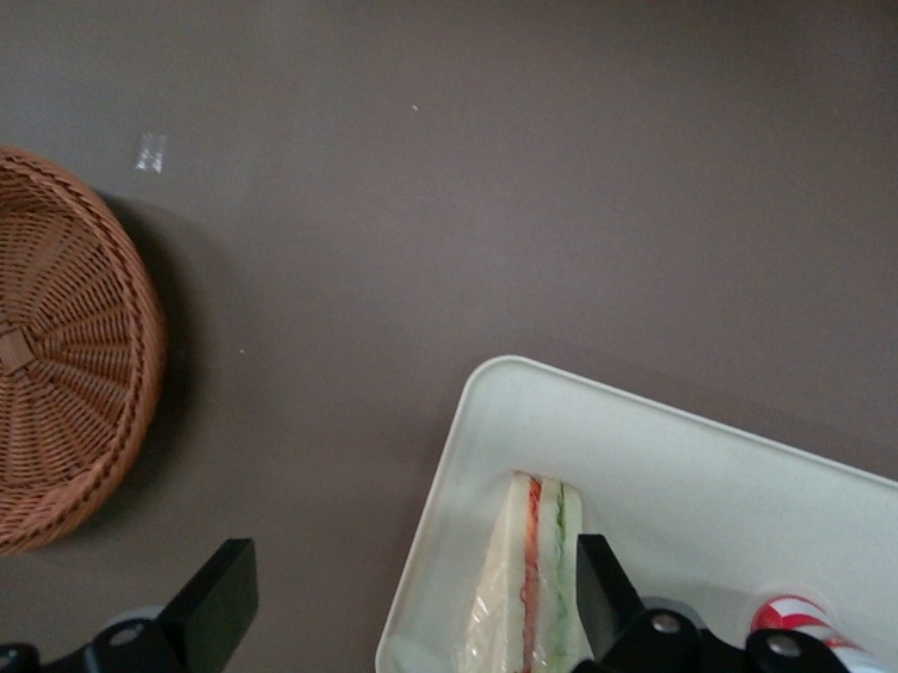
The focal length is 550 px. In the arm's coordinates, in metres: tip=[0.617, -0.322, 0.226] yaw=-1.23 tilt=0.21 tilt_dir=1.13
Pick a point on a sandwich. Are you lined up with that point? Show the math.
Sandwich: at (526, 590)
Spot straight below the gripper: (481, 411)
Error right in the image ≈ 0.032 m
Error up in the image ≈ -0.099 m
Image right, in the arm's axes = (cos(yaw), sin(yaw)) = (cos(-1.23), sin(-1.23)) = (0.334, -0.942)
Image up, in the arm's axes = (-sin(yaw), cos(yaw)) = (0.942, 0.334)
Move = error right × image right + error up × image up = 0.032 × (0.334, -0.942) + (-0.099) × (0.942, 0.334) = (-0.083, -0.063) m
New position = tip + move = (0.617, -0.322) + (-0.083, -0.063) = (0.534, -0.385) m
Length of the move = √((-0.083)² + (-0.063)²) = 0.104 m
Lined up (within 0.02 m)? 0.104 ≥ 0.02, so no
